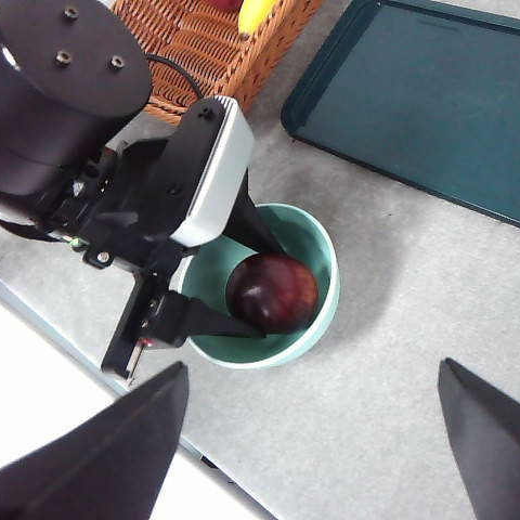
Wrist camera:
Q: How wide must the gripper open to fit around the plum at (x=273, y=290)? Tell me briefly.
A: Something like 6.2 centimeters.
Q: Measure how far the dark green tray at (x=478, y=108) and the plum at (x=273, y=290) are from each other. Tell me briefly.
A: It comes to 21.9 centimeters.
Q: Depth of the plum at (x=273, y=290) from the viewer? Tell me briefly.
A: Maybe 31.3 centimeters.
